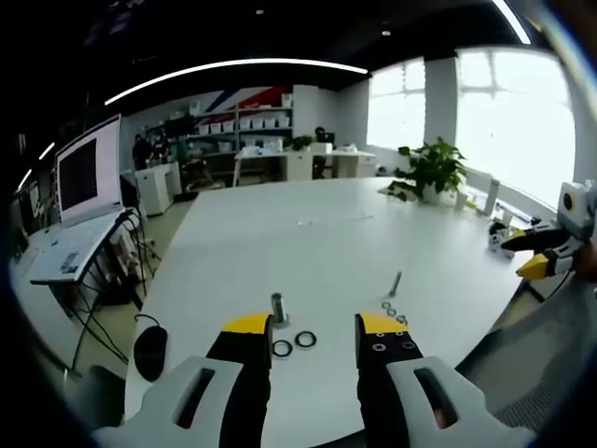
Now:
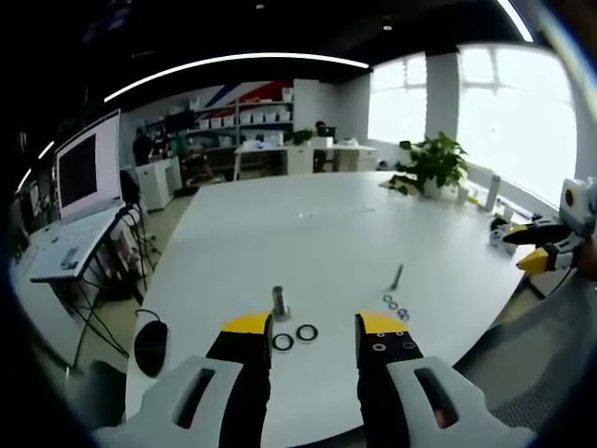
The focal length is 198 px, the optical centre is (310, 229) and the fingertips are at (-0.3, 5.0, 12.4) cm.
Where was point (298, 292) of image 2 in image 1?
[298, 298]
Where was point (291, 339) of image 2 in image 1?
[289, 346]
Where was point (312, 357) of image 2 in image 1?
[311, 362]
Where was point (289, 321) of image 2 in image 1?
[288, 328]
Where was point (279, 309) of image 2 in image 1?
[278, 316]
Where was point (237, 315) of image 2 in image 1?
[237, 317]
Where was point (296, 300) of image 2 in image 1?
[295, 306]
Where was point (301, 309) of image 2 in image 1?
[300, 316]
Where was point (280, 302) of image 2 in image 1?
[279, 309]
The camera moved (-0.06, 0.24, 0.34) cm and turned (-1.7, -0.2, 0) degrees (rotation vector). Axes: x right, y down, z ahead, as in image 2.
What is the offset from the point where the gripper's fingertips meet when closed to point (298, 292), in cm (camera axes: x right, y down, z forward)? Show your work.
Match in image 1: (298, 298)
Lens distortion: small
Corrected for the turn = (298, 298) rotated by (1.7, 0.2, 0) degrees = (299, 291)
Parallax in x = 299 − 298 = 1 px, too small to triangulate
Depth ≈ 37.0 cm
Right of the camera ≈ -2.2 cm
Down from the camera ≈ 12.3 cm
From the fingertips = (right, down, depth) − fingertips = (-2.2, 12.3, 37.0) − (-0.3, 5.0, 12.4) = (-1.9, 7.3, 24.6) cm
Between the fingers? no
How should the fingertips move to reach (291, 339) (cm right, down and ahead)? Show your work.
Match in image 1: (289, 346)
Lens distortion: too large to triangulate
Depth ≈ 27.6 cm
Right of the camera ≈ -3.1 cm
Down from the camera ≈ 17.4 cm
From the fingertips = (right, down, depth) − fingertips = (-3.1, 17.4, 27.6) − (-0.3, 5.0, 12.4) = (-2.8, 12.4, 15.2) cm
Between the fingers? no
